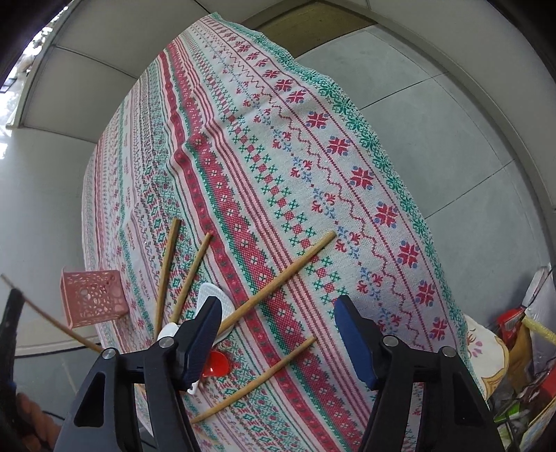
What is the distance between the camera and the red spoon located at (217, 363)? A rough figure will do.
The distance from the camera to the red spoon located at (217, 363) is 17 centimetres.
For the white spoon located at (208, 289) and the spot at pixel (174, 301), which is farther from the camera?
In this photo, of the white spoon located at (208, 289) and the spot at pixel (174, 301), the more distant one is the spot at pixel (174, 301).
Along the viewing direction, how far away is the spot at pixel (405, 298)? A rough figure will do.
The distance from the camera to the spot at pixel (405, 298) is 12 centimetres.
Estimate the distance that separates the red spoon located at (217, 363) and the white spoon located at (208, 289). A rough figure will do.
The distance separating the red spoon located at (217, 363) and the white spoon located at (208, 289) is roughly 7 centimetres.
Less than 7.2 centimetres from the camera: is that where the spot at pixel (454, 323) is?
No
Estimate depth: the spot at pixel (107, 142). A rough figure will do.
The spot at pixel (107, 142) sits 35 centimetres from the camera.
